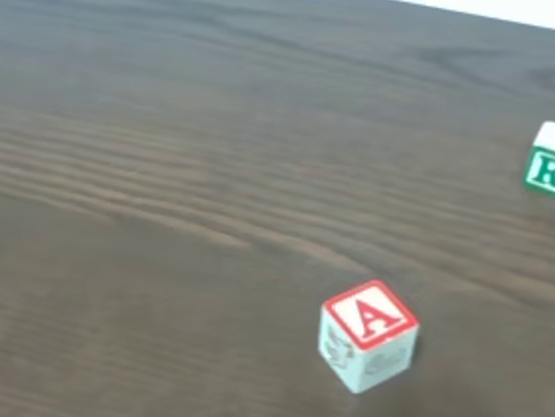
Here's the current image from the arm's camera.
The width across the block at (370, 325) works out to 4.3 centimetres.
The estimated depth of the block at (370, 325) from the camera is 26.2 centimetres.
